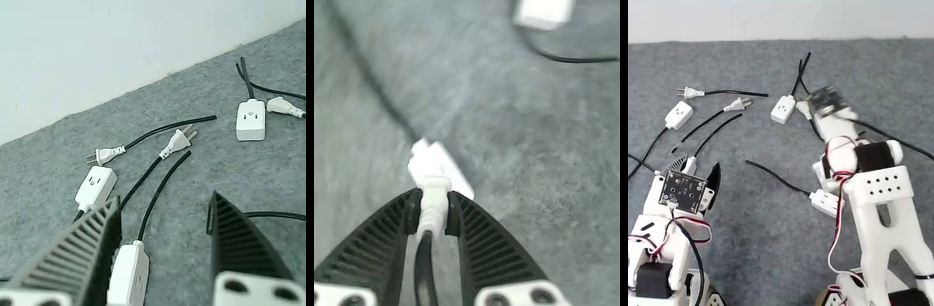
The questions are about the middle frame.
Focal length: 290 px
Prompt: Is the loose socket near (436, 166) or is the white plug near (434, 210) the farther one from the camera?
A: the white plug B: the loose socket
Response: B

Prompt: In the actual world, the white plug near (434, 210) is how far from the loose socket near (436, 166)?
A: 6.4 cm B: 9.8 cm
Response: B

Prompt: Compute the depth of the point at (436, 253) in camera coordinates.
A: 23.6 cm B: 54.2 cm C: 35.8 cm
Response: A

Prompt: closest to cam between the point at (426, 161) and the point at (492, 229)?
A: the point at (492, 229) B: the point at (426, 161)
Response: A

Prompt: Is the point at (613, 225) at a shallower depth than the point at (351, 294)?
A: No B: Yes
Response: A

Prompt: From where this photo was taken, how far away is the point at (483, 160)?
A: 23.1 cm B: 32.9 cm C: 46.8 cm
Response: A

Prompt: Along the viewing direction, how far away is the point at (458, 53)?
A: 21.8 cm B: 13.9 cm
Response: A

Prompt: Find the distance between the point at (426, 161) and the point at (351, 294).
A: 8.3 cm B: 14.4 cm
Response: B

